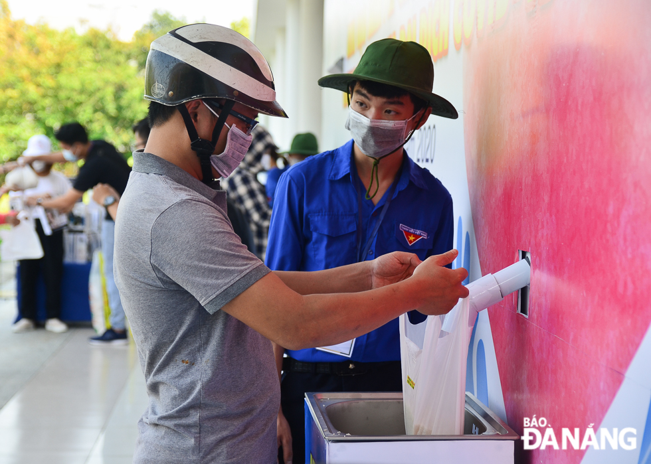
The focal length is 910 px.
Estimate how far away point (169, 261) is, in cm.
177.2
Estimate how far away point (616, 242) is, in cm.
172.6
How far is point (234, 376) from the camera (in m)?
1.907
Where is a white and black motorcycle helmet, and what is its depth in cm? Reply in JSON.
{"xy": [209, 77], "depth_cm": 190.7}
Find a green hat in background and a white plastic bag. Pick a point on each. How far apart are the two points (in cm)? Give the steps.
Green hat in background: pixel (396, 73), depth ≈ 231.7 cm
White plastic bag: pixel (434, 371), depth ≈ 207.7 cm
Difference across the image ≈ 72.2 cm
Depth difference = 231.7 - 207.7 = 24.0 cm
Distance = √(difference across the image² + depth difference²) = √(72.2² + 24.0²) = 76.1 cm
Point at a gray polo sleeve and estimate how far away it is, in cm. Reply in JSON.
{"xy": [202, 255], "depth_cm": 176.3}
